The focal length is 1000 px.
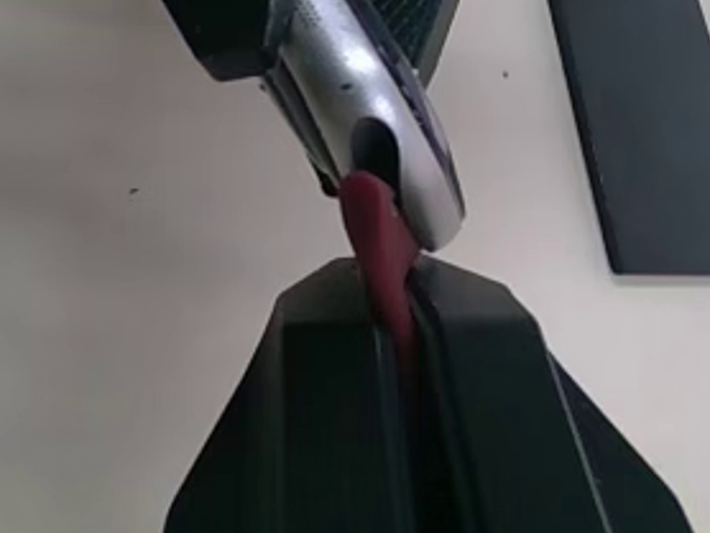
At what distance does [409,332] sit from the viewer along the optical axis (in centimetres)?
7.9

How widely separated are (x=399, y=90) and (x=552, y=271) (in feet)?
0.433

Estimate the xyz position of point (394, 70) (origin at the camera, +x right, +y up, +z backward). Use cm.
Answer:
(0.3, 1.8, -9.0)

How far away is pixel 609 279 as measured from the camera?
224 mm

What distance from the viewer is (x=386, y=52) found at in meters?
0.090

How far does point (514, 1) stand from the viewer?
23.7cm

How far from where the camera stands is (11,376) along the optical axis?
5.71 inches

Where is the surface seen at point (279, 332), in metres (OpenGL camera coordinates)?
(-0.006, -0.005, -0.078)

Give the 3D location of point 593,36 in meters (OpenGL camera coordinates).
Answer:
(0.058, 0.056, -0.245)

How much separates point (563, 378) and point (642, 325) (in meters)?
0.154

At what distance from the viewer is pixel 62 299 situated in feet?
0.499

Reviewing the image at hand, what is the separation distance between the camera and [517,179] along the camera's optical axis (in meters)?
0.218

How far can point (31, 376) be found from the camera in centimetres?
14.7

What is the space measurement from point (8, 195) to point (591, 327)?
0.405 ft

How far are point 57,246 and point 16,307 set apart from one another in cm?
1.2

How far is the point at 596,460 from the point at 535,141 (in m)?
0.162

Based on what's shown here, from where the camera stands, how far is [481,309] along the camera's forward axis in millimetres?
80
